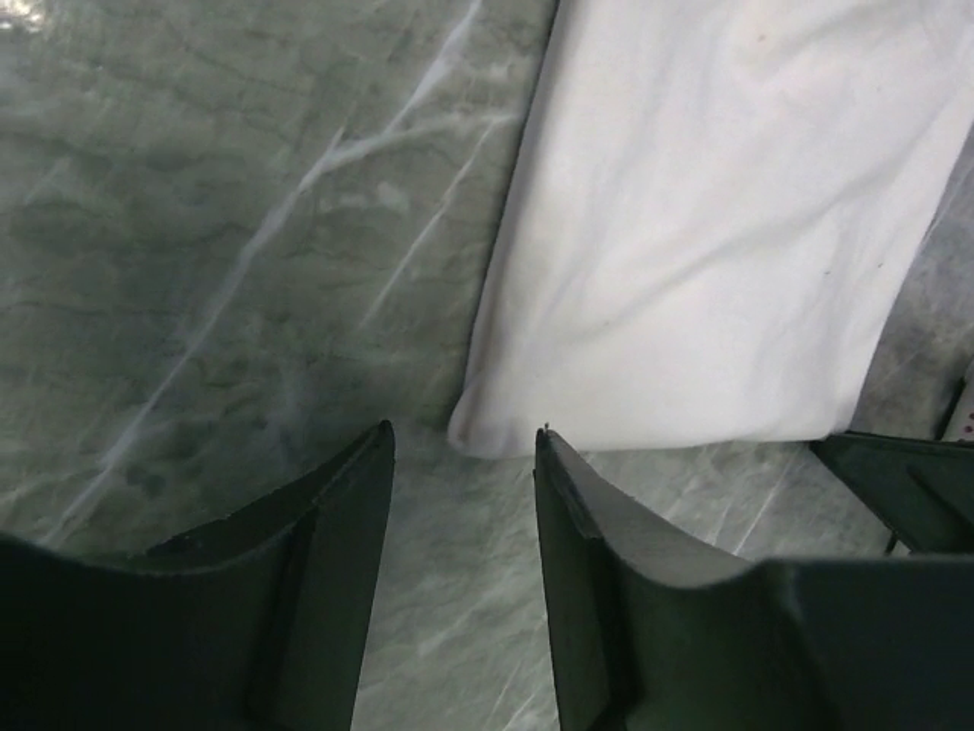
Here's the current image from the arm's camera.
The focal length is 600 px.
Seen from the wrist camera, the cloth located at <735, 163> is offset from the fingertips by 83 mm to the right.
The forward distance from the fingertips along the approach axis to the cloth located at <735, 163> is 87 mm.
